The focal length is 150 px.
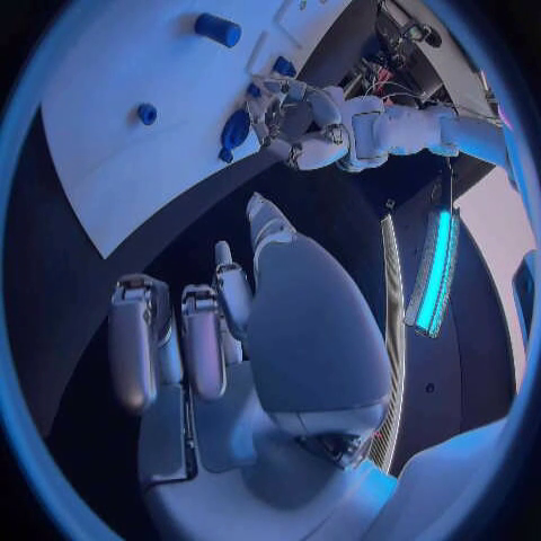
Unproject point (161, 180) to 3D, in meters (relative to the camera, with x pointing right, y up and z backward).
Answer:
(-0.140, 0.095, -0.160)

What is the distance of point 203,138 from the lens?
173mm

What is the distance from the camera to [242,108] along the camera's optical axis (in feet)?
0.626

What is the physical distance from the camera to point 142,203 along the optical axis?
150 mm

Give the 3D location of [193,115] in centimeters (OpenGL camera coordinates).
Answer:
(-8.6, 14.6, -13.0)

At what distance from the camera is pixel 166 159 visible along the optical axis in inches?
5.62

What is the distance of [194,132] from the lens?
0.151 m

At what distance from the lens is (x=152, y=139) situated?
0.347ft

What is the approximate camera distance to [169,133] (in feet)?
0.396

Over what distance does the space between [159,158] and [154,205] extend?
65mm

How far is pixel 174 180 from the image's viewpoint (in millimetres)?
183

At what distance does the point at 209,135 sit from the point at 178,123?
6.7 cm

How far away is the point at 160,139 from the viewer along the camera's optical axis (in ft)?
0.379

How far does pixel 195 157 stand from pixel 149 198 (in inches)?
3.31

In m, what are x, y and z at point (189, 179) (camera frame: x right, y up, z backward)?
(-0.128, 0.120, -0.216)

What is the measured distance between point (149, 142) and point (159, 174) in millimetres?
47
